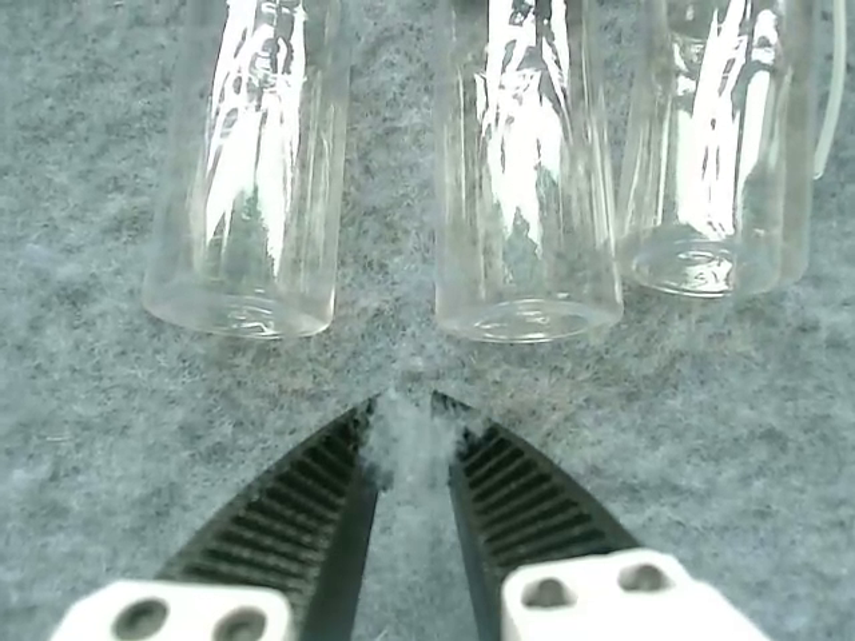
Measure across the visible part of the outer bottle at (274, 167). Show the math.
Real size ≈ 5.1 cm
Opposite edges: (167, 161), (342, 172)
Apparent size = sqrt((342 - 167)^2 + (172 - 161)^2) = 175 px
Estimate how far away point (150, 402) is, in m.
0.156
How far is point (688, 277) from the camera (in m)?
0.158
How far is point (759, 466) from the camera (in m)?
0.146
